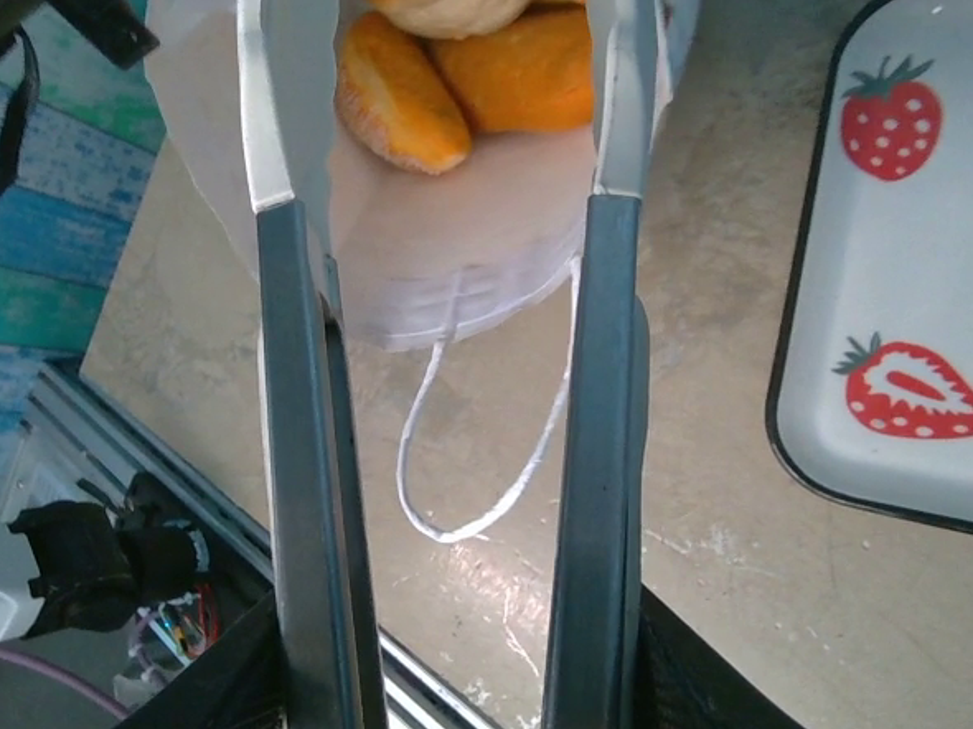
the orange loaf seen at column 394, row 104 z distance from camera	14.4 in
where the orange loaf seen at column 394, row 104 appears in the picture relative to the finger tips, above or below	Above
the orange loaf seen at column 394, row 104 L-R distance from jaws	Left 1.4 in
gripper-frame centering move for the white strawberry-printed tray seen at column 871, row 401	Right 8.2 in; down 3.2 in
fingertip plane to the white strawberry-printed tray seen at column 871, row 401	8.4 in
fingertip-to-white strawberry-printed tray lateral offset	Right 8.2 in
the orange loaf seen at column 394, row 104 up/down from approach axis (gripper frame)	Up 1.8 in
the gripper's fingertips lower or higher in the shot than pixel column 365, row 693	Higher
